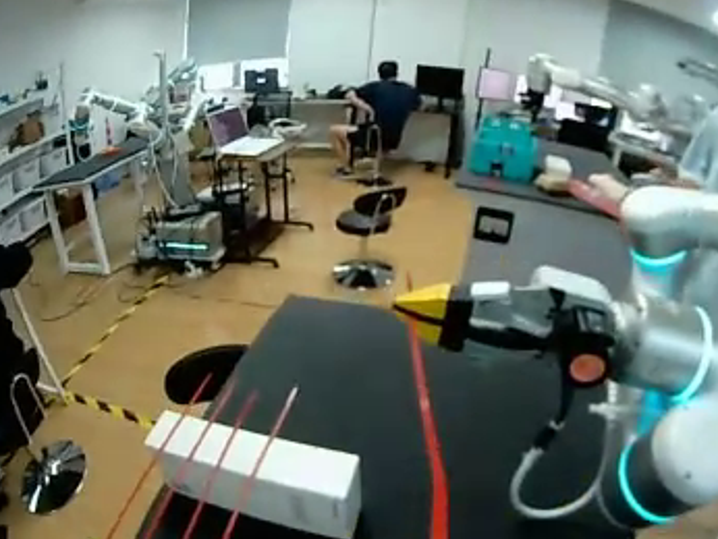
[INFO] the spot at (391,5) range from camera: 438.3cm
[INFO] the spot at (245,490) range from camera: 46.2cm
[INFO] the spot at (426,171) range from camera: 471.3cm
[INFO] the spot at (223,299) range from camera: 244.4cm
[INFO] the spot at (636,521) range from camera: 32.3cm
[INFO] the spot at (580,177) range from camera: 199.7cm
